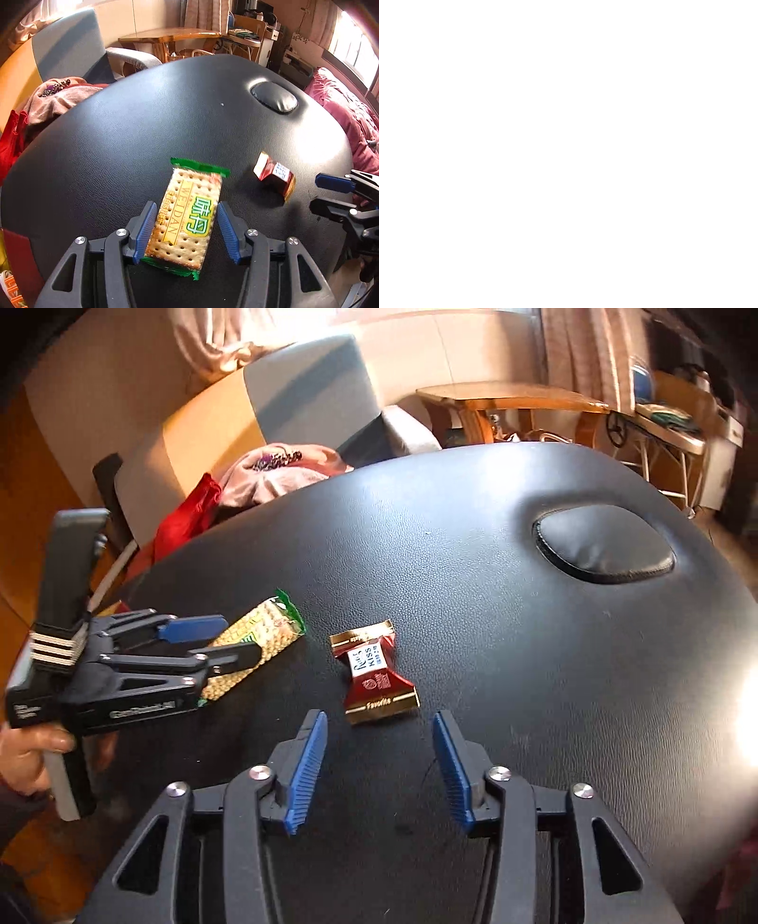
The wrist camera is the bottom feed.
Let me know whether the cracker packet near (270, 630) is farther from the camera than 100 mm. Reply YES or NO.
YES.
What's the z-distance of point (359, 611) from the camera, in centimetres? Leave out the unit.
21.4
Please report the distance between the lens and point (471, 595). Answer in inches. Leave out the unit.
7.7
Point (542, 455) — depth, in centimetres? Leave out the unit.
30.6
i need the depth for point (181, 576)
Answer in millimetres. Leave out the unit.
365
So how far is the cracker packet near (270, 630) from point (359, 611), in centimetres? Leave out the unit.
6.7
